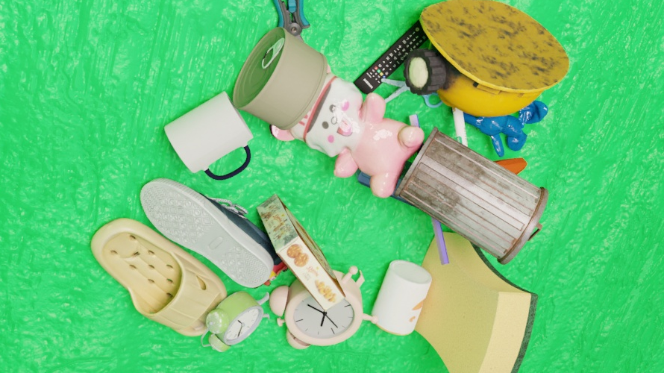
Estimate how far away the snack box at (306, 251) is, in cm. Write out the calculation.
Opposite edges: (260, 204), (339, 302)
Real span parallel to the image plane ~ 19.6 cm
Apparent span = sqrt((339 - 260)**2 + (302 - 204)**2) = 126 px
Focal length ~ 680 px
Distance from the camera = focal length * real span / apparent span = 680 * 19.6 / 126 = 105.8 cm
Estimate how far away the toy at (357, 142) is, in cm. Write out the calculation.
Opposite edges: (271, 125), (386, 197)
Real span parallel to the image plane ~ 20.2 cm
Apparent span = sqrt((386 - 271)**2 + (197 - 125)**2) = 136 px
Distance from the camera = focal length * real span / apparent span = 680 * 20.2 / 136 = 101.0 cm
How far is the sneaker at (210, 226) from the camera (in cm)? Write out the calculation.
Opposite edges: (142, 186), (272, 270)
Real span parallel to the image plane ~ 23.4 cm
Apparent span = sqrt((272 - 142)**2 + (270 - 186)**2) = 155 px
Distance from the camera = focal length * real span / apparent span = 680 * 23.4 / 155 = 102.7 cm
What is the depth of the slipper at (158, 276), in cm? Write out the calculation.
Opposite edges: (92, 236), (208, 312)
Real span parallel to the image plane ~ 21.1 cm
Apparent span = sqrt((208 - 92)**2 + (312 - 236)**2) = 139 px
Distance from the camera = focal length * real span / apparent span = 680 * 21.1 / 139 = 103.2 cm
